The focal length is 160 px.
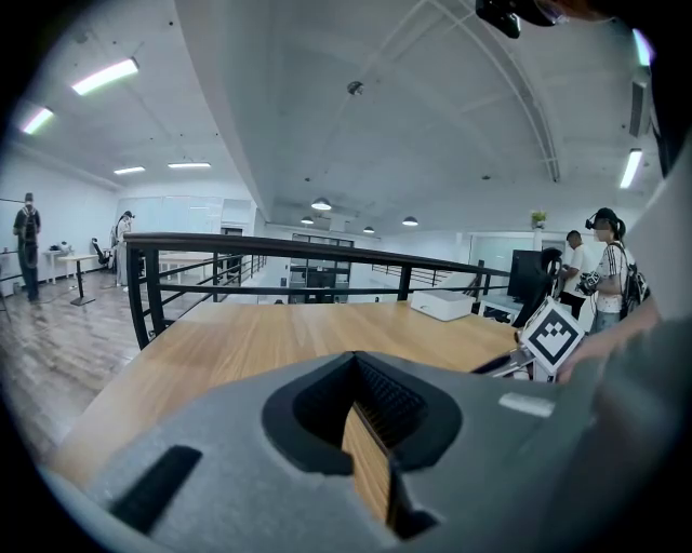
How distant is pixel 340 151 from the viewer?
3.451 metres

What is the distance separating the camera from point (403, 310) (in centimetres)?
72.5

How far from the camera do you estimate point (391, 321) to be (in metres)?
0.587

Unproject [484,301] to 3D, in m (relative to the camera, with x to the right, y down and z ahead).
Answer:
(1.204, 0.263, 1.232)

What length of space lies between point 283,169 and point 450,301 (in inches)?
211.57

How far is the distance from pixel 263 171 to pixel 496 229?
21.024 ft

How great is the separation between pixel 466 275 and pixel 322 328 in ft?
16.117

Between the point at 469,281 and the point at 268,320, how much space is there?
508.8 centimetres

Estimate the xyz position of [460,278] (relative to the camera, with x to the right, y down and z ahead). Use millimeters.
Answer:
(2963, 139, 4017)

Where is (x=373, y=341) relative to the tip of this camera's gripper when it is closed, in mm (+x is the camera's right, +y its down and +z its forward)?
(51, 137, 318)

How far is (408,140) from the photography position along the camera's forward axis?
111.89 inches

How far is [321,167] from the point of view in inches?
165.27

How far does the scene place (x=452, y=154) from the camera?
9.674ft

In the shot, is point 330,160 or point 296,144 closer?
point 296,144

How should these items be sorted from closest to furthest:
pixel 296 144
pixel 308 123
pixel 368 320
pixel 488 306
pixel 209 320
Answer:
pixel 209 320 → pixel 368 320 → pixel 488 306 → pixel 308 123 → pixel 296 144

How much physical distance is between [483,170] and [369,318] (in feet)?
16.471

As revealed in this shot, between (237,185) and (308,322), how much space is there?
5.636 meters

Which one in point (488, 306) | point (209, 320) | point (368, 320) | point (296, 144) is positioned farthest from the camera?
point (296, 144)

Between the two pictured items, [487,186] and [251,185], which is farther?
[487,186]

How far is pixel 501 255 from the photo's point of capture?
4.580m

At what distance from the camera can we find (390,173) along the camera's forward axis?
13.953ft

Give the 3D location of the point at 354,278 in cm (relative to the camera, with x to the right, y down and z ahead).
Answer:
(9.0, 24.1, 778.8)

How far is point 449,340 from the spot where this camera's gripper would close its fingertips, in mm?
472

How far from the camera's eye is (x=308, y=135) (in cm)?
286.2

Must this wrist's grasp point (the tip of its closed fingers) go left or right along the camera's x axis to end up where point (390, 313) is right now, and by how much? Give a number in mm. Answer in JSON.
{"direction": "right", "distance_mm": 156}

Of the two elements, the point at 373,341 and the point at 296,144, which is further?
the point at 296,144

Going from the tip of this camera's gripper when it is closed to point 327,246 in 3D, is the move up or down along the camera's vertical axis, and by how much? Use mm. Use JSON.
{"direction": "up", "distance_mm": 183}
